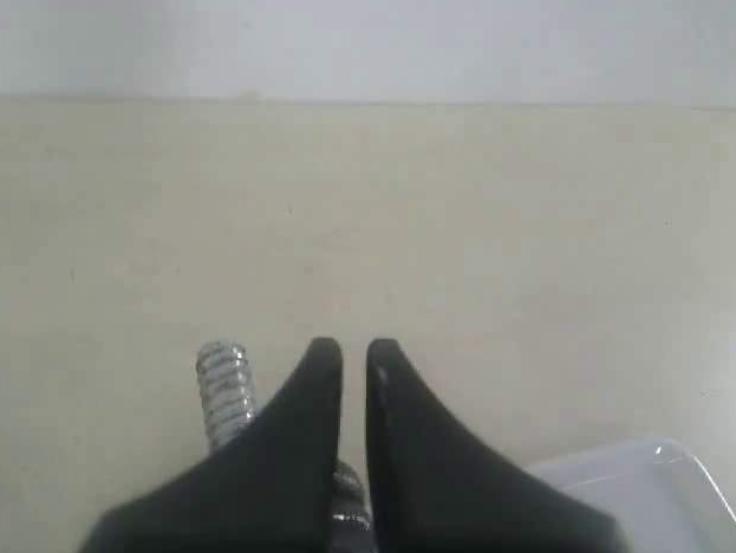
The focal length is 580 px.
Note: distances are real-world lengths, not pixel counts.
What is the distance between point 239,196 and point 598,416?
283 millimetres

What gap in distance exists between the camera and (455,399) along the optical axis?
0.357m

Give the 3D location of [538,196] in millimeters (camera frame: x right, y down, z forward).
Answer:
(148, -70, 505)

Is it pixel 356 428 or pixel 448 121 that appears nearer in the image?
pixel 356 428

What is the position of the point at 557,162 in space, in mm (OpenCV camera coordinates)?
(178, -107, 545)

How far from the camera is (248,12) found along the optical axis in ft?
1.348

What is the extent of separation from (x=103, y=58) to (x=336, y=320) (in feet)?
0.817

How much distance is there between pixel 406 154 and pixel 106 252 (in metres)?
0.253

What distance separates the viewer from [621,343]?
1.380 ft

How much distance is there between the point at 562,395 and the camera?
37.9cm

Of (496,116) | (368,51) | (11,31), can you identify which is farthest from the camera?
(496,116)

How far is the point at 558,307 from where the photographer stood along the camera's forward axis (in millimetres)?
427

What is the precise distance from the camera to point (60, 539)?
265 mm

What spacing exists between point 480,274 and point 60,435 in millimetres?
281

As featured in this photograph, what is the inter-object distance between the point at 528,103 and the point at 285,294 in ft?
1.168

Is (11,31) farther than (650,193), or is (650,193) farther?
(650,193)

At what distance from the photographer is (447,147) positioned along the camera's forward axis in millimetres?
517

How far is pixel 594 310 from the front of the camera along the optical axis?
43.5 centimetres

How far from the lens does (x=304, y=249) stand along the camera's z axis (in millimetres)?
402

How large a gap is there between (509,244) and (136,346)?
0.281 m

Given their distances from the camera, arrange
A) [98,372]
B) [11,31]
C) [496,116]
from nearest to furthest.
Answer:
[98,372], [11,31], [496,116]

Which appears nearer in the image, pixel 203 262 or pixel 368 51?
pixel 203 262

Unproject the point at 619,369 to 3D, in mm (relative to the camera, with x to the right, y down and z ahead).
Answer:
(172, 63, 405)
